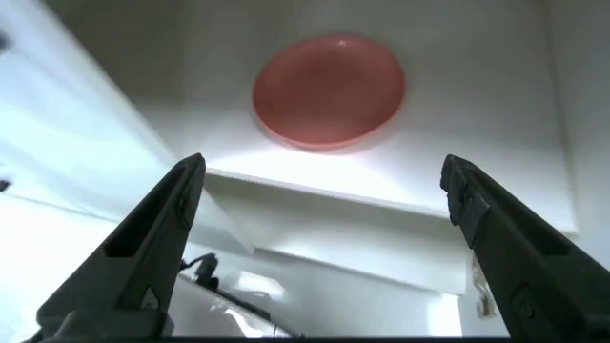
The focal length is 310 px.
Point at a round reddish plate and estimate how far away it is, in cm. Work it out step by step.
Pixel: (329, 93)
Opposite edges: (256, 112), (402, 71)
Apparent size = √((402 − 256)² + (112 − 71)²) = 152 px
True size ≈ 15.1 cm
Distance = focal length × true size / apparent size = 310 × 15.1 / 152 = 30.8 cm
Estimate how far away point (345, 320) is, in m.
0.588
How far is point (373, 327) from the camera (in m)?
0.576
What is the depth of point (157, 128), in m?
0.360
